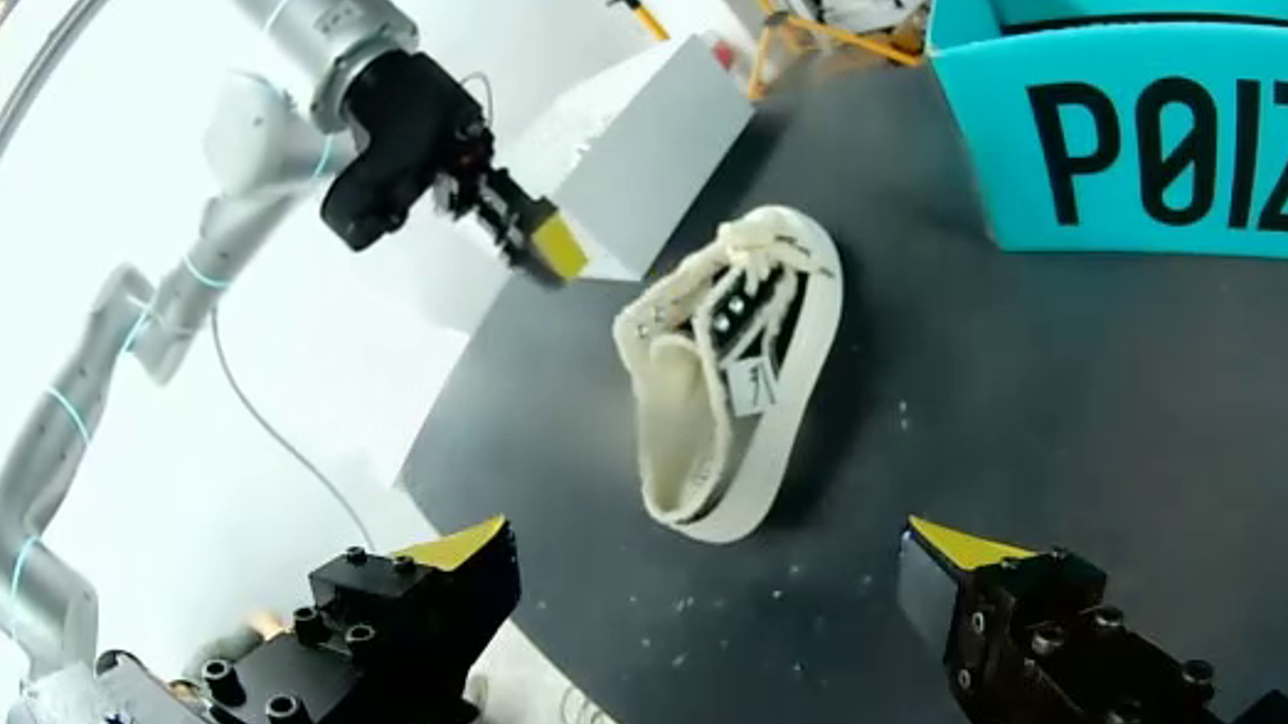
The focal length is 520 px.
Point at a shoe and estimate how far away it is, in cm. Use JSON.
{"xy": [722, 382], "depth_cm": 30.4}
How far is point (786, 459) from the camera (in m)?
0.328
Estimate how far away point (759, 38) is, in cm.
207.0
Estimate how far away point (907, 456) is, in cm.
28.2
